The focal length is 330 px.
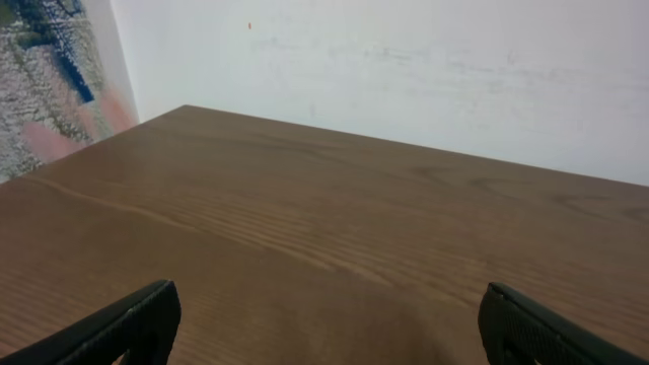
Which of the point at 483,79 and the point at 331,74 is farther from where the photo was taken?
the point at 331,74

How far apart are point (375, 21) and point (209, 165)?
0.374 meters

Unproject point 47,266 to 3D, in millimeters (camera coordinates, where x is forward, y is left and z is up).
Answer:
(318, 275, -82)

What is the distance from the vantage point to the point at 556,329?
0.066m

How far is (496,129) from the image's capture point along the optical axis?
58.4 centimetres

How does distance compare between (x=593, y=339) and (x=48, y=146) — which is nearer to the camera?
(x=593, y=339)

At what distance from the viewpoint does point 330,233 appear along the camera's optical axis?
0.383m

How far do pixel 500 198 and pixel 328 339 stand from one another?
33.3 cm

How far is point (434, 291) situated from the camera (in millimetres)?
317

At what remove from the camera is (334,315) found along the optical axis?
289 millimetres

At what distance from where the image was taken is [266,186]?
465mm

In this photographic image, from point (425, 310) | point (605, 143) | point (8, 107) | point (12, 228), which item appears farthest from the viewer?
point (8, 107)

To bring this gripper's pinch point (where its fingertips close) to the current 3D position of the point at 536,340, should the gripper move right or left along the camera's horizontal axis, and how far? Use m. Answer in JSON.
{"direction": "right", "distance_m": 0.046}

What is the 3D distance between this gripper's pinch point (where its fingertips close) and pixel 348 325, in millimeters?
207

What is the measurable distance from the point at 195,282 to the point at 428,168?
0.382 m

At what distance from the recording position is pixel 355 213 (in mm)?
419

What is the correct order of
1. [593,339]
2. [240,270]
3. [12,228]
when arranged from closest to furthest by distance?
1. [593,339]
2. [240,270]
3. [12,228]

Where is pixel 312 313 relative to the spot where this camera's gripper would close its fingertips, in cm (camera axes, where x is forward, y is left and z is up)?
(19.5, 1.2, -8.2)

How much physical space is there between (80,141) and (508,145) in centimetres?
88.3

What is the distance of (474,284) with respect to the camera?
327 millimetres

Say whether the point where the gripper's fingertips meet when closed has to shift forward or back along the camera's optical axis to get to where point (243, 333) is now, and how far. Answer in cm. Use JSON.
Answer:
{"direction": "forward", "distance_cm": 17.5}

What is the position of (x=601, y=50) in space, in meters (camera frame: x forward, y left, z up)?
(0.489, -0.412, 0.199)

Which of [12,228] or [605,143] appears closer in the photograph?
[12,228]

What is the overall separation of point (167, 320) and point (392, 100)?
590mm

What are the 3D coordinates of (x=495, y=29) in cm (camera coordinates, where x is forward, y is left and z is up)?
(52.1, -26.7, 24.4)

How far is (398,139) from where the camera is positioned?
65.4cm

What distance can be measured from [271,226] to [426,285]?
0.183 metres
